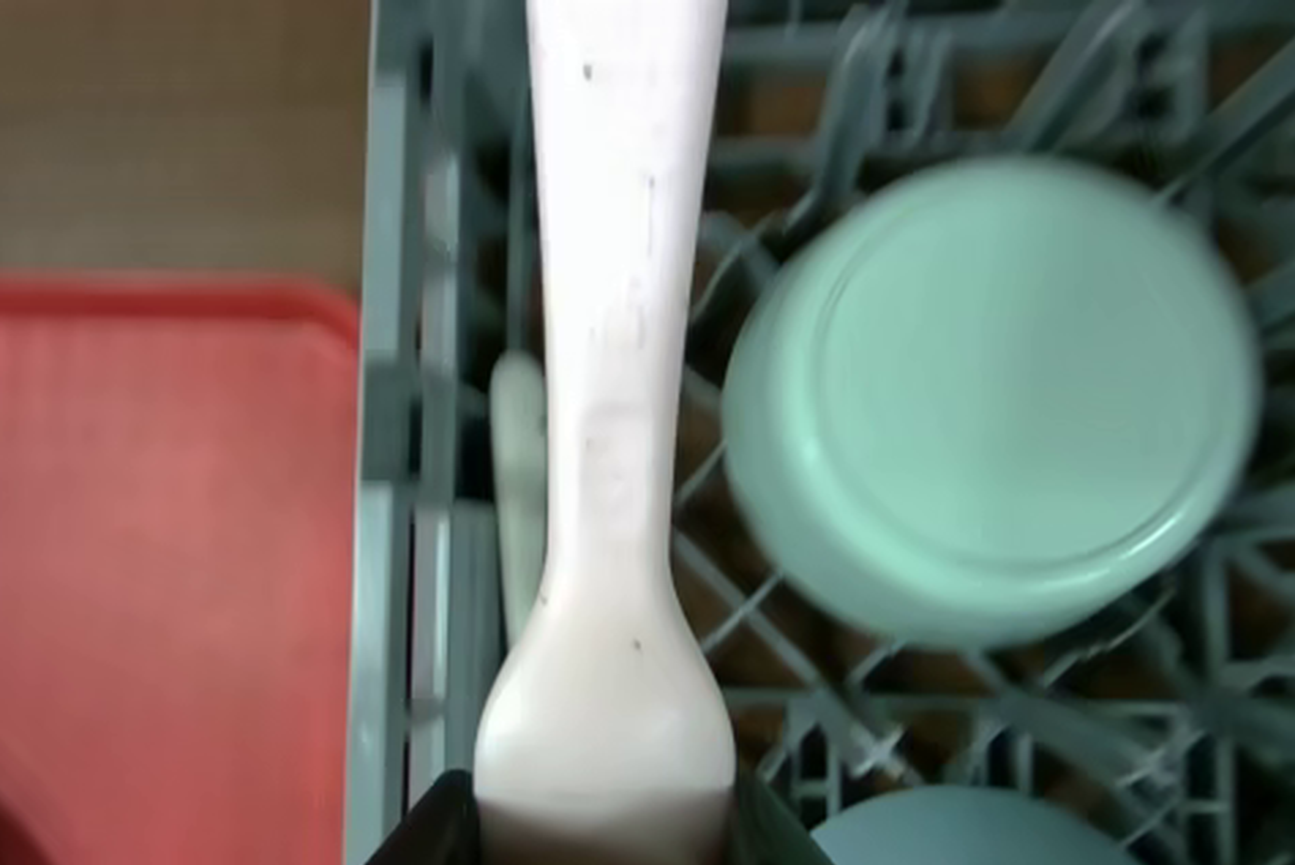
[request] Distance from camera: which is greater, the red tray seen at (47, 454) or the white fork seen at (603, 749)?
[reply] The red tray
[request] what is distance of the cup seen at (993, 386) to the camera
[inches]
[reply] 7.3 inches
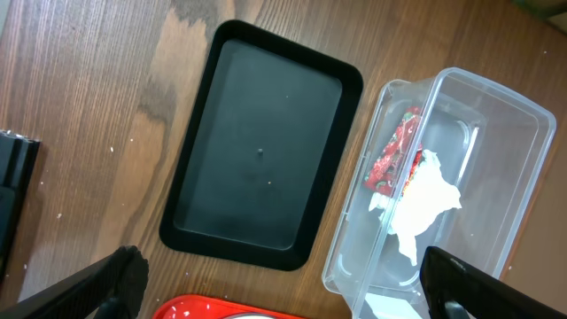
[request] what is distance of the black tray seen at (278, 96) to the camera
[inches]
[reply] 14.6 inches
